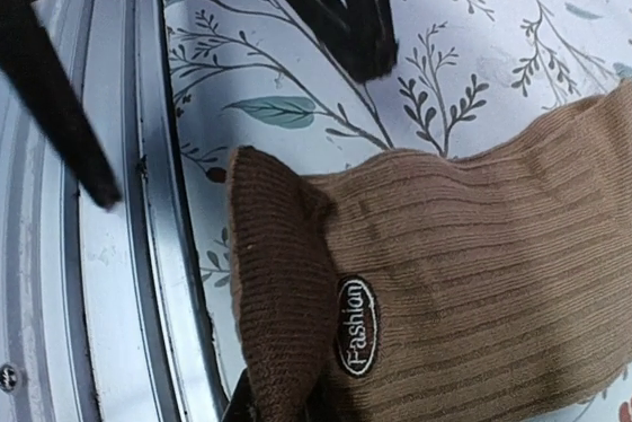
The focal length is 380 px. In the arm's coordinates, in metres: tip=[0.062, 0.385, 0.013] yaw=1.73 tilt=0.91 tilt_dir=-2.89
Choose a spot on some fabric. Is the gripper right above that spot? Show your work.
Fabric: pixel (473, 282)
Where the gripper would land: (282, 381)
Gap right in the image ≈ 0.054 m
Gap up in the image ≈ 0.023 m
Image right, in the arm's axes = (cos(yaw), sin(yaw)) = (cos(1.73), sin(1.73)) = (-0.159, 0.987)
Image up, in the arm's axes = (-sin(yaw), cos(yaw)) = (-0.987, -0.159)
Move = gap right * image right + gap up * image up = 0.054 * (-0.159, 0.987) + 0.023 * (-0.987, -0.159) = (-0.031, 0.050) m
Goal = tip + move = (0.062, 0.385) + (-0.031, 0.050) = (0.031, 0.435) m
Length of the move = sqrt((-0.031)^2 + 0.050^2) = 0.059 m
Lined up (within 0.02 m)? 0.059 >= 0.02, so no
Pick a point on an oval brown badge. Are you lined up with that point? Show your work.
Oval brown badge: pixel (356, 344)
Where the gripper would land: (282, 381)
Gap right in the image ≈ 0.020 m
Gap up in the image ≈ 0.009 m
Image right, in the arm's axes = (cos(yaw), sin(yaw)) = (cos(1.73), sin(1.73)) = (-0.159, 0.987)
Image up, in the arm's axes = (-sin(yaw), cos(yaw)) = (-0.987, -0.159)
Move = gap right * image right + gap up * image up = 0.020 * (-0.159, 0.987) + 0.009 * (-0.987, -0.159) = (-0.012, 0.018) m
Goal = tip + move = (0.062, 0.385) + (-0.012, 0.018) = (0.050, 0.403) m
Length of the move = sqrt((-0.012)^2 + 0.018^2) = 0.022 m
Lined up (within 0.02 m)? 0.022 >= 0.02, so no
